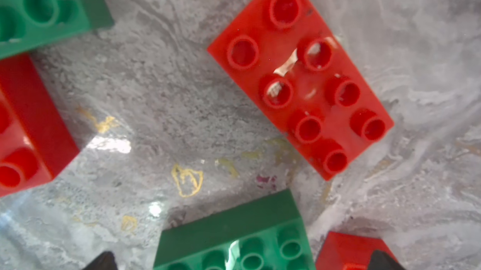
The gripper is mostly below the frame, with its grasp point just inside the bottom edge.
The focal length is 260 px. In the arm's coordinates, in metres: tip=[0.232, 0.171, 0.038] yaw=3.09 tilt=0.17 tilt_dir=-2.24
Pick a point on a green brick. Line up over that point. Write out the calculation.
Green brick: at (230, 269)
Where the gripper would land: (239, 242)
Gap right in the image ~ -0.003 m
Gap up in the image ~ -0.013 m
Image right, in the arm's axes = (cos(yaw), sin(yaw)) = (cos(3.09), sin(3.09)) = (-0.999, 0.052)
Image up, in the arm's axes = (-sin(yaw), cos(yaw)) = (-0.052, -0.999)
Move = gap right * image right + gap up * image up = -0.003 * (-0.999, 0.052) + (-0.013) * (-0.052, -0.999) = (0.004, 0.013) m
Target = tip + move = (0.232, 0.171) + (0.004, 0.013) = (0.236, 0.184) m
Length of the move = sqrt(0.004**2 + 0.013**2) = 0.014 m
Lined up already (within 0.02 m)? 0.014 < 0.02, so yes
